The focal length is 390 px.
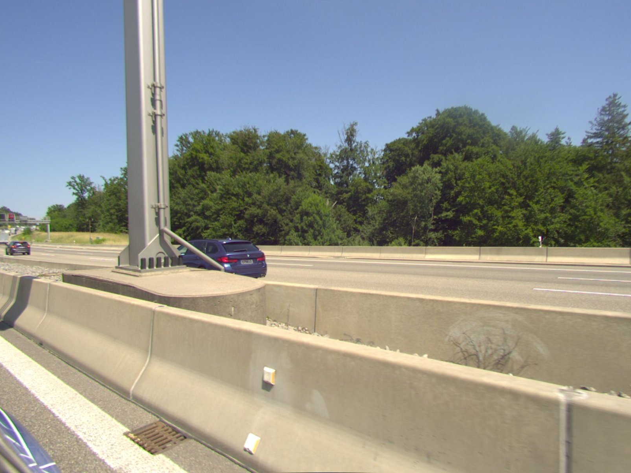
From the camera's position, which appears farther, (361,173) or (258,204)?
(361,173)

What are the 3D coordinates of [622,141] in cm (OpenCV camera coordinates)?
(3942, -1183, 4930)

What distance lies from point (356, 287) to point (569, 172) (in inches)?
1880

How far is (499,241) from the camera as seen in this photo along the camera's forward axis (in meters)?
51.7

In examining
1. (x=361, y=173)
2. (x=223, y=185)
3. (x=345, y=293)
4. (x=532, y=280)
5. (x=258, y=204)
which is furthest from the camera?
(x=361, y=173)

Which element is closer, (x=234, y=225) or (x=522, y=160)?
(x=522, y=160)

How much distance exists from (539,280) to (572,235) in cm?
4082

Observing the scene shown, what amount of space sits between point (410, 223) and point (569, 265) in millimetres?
39568

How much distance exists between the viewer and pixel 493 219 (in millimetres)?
52540

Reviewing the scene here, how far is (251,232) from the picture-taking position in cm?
6525

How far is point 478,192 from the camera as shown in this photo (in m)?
51.6

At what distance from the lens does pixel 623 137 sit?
50523 millimetres

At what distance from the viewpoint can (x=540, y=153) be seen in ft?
159

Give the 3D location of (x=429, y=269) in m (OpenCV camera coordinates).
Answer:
(5.27, 1.49, 17.99)

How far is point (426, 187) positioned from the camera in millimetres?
54596

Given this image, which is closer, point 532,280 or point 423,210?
point 532,280

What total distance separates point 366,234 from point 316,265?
5978 centimetres

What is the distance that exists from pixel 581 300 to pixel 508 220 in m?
42.4

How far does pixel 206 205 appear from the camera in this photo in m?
78.2

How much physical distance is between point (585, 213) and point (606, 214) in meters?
2.52

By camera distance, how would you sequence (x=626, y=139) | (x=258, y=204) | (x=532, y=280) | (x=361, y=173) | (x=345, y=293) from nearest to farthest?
(x=345, y=293) → (x=532, y=280) → (x=626, y=139) → (x=258, y=204) → (x=361, y=173)

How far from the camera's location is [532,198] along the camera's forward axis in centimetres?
5193

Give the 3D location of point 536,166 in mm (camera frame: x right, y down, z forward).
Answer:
(27351, -8426, 47703)
